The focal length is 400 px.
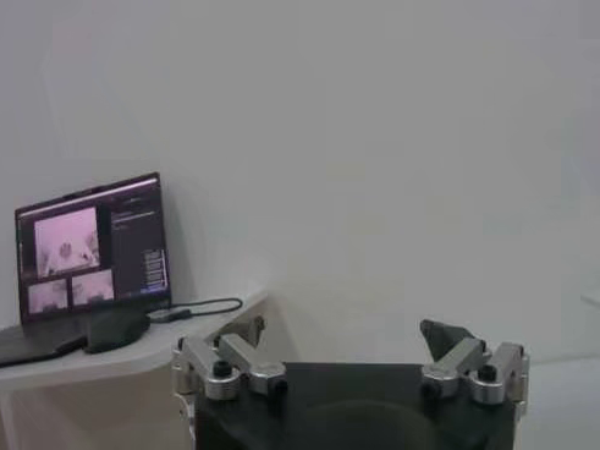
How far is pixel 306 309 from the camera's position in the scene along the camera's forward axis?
29.03 inches

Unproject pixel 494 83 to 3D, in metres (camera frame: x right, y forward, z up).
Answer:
(0.315, 0.627, 0.228)

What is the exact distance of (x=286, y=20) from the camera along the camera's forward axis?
732 mm

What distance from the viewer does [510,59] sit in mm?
619

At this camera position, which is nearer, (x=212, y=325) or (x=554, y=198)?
(x=212, y=325)

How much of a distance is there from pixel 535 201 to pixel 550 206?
2.3cm

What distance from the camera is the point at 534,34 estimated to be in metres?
0.606

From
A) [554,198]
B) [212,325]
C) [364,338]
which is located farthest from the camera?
[364,338]

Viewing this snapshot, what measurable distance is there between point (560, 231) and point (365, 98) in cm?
38.5

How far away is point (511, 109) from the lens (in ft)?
2.037

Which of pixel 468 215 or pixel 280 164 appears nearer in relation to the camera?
pixel 468 215

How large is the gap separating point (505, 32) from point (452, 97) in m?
0.127

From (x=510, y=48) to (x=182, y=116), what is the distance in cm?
59.9

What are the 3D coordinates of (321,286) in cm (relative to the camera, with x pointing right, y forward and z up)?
(4.1, 72.7, -11.2)

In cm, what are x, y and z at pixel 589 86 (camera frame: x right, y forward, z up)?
(44.7, 58.5, 21.4)

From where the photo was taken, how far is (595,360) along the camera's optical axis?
1.895 ft

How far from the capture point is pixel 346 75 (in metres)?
0.702

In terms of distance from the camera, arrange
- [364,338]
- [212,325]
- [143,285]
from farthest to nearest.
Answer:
1. [143,285]
2. [364,338]
3. [212,325]

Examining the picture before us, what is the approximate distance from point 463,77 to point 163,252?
2.046 feet

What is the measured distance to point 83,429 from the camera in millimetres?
882

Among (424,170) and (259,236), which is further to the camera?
(259,236)

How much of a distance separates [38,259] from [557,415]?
97.5 centimetres

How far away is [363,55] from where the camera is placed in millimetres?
692
